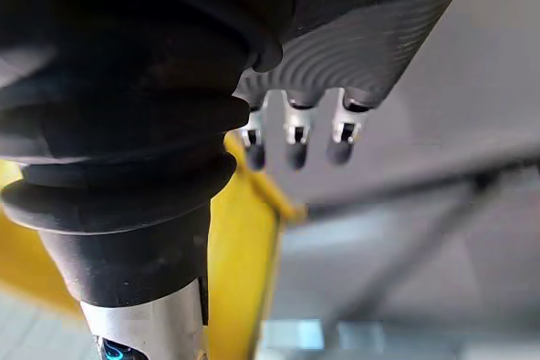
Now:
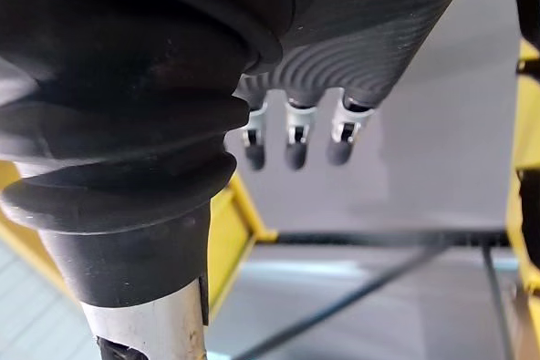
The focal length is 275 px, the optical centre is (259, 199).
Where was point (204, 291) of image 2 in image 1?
on the gripper
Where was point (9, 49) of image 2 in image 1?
on the gripper
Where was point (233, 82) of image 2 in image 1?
on the gripper
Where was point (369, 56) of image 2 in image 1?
on the gripper
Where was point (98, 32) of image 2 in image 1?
on the gripper
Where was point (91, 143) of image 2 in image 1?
on the gripper
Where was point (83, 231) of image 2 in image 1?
on the gripper
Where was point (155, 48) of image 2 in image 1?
on the gripper
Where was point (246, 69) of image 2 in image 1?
on the gripper
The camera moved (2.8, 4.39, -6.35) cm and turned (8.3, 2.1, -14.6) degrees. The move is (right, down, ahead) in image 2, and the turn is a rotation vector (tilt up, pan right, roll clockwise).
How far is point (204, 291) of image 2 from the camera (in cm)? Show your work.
In image 1: it moves with the camera, so can't triangulate
Depth ≈ 9.6 cm
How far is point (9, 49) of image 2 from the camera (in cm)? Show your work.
In image 1: it moves with the camera, so can't triangulate
Depth ≈ 3.9 cm
